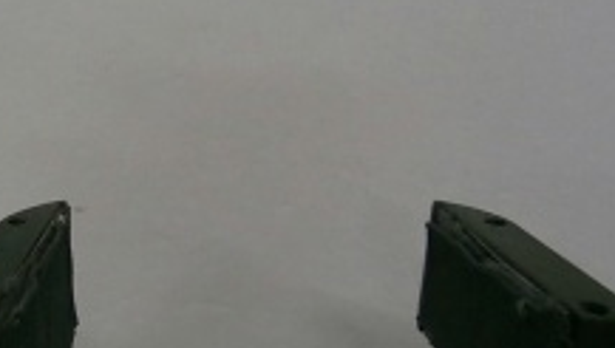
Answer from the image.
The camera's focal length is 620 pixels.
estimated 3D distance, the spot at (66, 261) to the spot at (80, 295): 4.0 centimeters
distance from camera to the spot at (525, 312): 7.6 centimeters
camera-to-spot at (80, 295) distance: 12.2 centimeters
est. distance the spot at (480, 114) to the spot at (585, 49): 3.8 centimeters
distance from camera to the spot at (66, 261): 8.6 centimeters
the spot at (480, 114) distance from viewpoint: 16.0 centimeters
